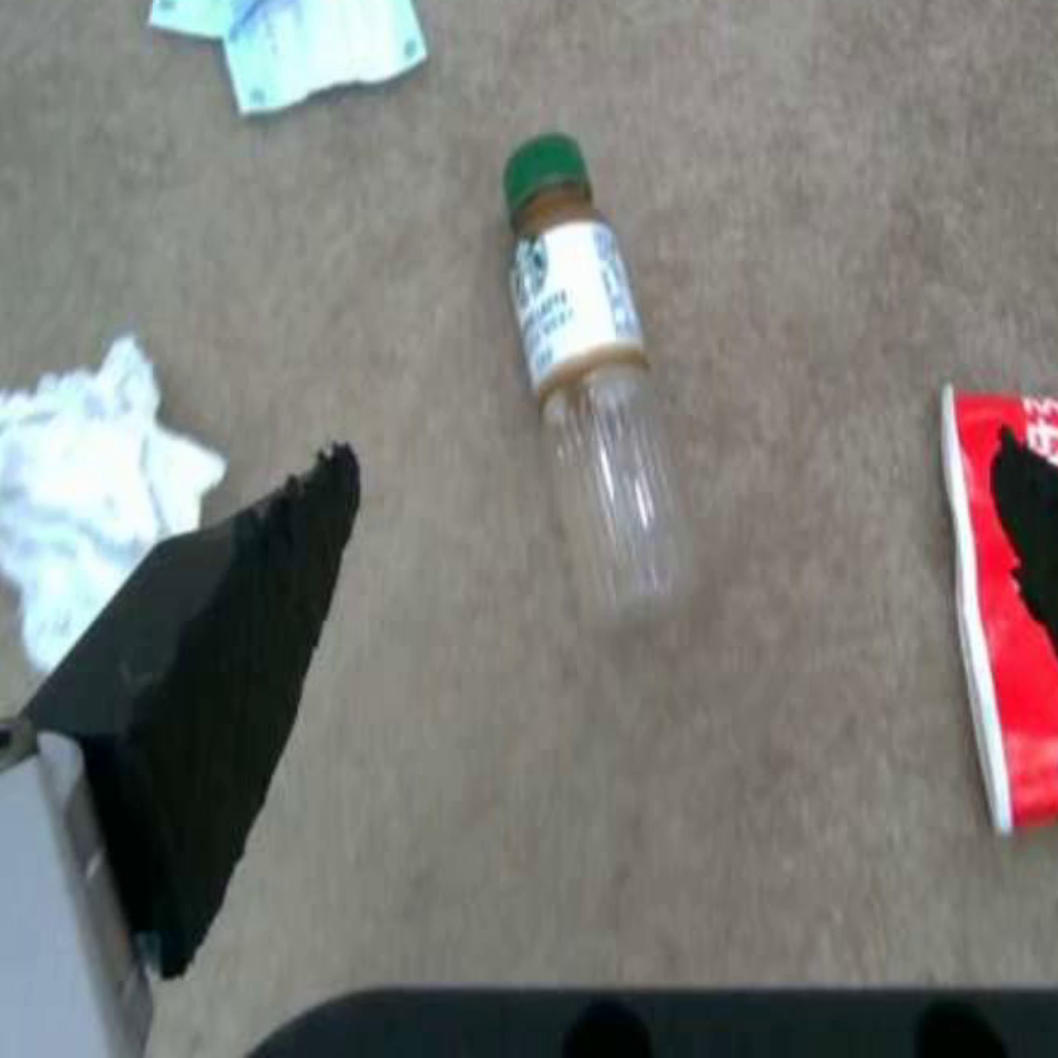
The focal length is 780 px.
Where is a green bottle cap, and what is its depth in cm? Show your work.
Position in the image: (549, 159)
Edges: (504, 185), (581, 153)
Size in pixels = sqrt((581 - 504)^2 + (185 - 153)^2) = 83 px
Actual size: about 3.6 cm
Distance from the camera = focal length * actual size / size in pixels = 780 * 3.6 / 83 = 33.8 cm
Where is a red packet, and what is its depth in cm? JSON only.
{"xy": [1042, 770], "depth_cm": 35.8}
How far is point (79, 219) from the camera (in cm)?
33.8
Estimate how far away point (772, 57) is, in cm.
44.6
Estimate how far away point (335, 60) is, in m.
0.376
